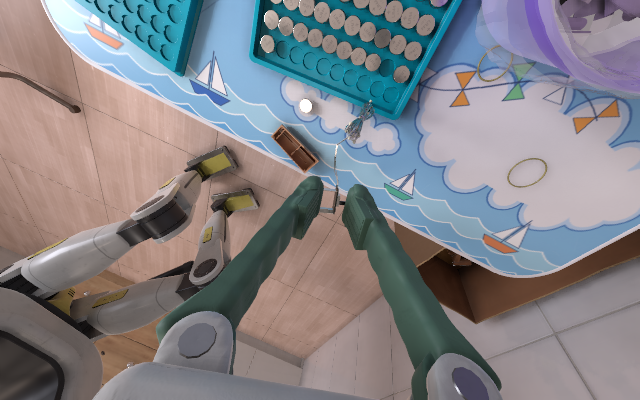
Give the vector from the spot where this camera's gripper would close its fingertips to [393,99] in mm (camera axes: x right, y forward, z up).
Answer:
(51, 15, 83)

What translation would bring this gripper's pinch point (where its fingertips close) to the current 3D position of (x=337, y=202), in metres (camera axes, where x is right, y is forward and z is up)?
(0.003, -0.006, -0.002)

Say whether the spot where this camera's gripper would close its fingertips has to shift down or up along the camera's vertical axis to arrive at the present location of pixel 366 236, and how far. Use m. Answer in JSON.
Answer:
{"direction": "down", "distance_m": 0.023}

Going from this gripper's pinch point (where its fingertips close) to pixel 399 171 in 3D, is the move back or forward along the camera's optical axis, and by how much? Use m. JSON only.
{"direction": "forward", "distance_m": 0.050}

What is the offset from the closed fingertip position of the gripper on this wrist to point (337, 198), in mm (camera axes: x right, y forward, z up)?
(3, -8, 1)

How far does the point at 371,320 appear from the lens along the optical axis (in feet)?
4.09

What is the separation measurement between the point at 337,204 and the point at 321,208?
13mm

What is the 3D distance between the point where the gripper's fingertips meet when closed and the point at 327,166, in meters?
0.07

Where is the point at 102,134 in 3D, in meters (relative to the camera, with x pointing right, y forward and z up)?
(-0.990, 1.054, 0.298)

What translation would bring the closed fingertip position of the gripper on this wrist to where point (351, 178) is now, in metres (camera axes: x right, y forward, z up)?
(0.023, 0.065, 0.022)

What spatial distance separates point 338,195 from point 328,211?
15mm

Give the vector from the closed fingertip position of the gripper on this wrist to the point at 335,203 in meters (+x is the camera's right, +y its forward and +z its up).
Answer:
(0.001, -0.008, -0.003)

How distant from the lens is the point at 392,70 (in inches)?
7.10

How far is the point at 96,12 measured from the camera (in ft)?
0.64

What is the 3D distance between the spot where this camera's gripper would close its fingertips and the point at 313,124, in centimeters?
8.4

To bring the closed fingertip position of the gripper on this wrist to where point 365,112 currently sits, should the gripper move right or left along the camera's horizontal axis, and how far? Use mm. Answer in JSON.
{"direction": "right", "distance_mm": 23}

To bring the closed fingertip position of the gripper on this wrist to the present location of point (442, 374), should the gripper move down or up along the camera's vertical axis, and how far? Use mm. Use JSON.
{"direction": "down", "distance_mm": 50}

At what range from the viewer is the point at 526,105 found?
177 mm

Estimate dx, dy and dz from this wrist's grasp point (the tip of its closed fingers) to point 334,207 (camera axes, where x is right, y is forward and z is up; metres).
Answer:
(0.001, -0.007, -0.006)
